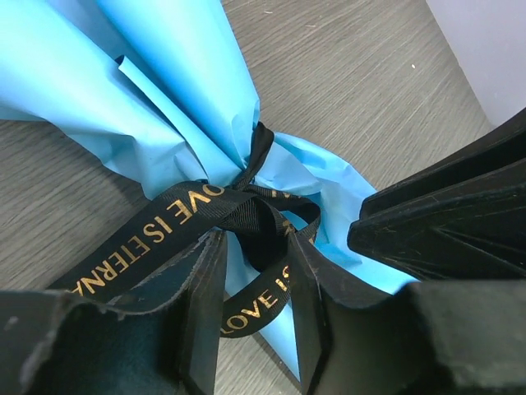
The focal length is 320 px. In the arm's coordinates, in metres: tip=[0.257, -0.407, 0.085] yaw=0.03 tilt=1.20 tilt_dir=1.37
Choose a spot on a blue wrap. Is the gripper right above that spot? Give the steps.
Blue wrap: at (167, 113)
Spot straight below the gripper: (248, 240)
Offset right in the image ≈ -0.048 m
Offset up in the image ≈ 0.045 m
Image right, in the arm's axes = (cos(yaw), sin(yaw)) = (cos(0.03), sin(0.03)) = (1.000, 0.030)
Image up, in the arm's axes = (-sin(yaw), cos(yaw)) = (-0.030, 1.000)
Move = offset right × image right + offset up × image up = -0.048 × (1.000, 0.030) + 0.045 × (-0.030, 1.000) = (-0.049, 0.044) m
Goal = tip + move = (0.257, -0.407) + (-0.049, 0.044) = (0.208, -0.363) m
Distance to move = √((-0.049)² + 0.044²) = 0.066 m
Lined up (within 0.02 m)? 0.066 ≥ 0.02, so no
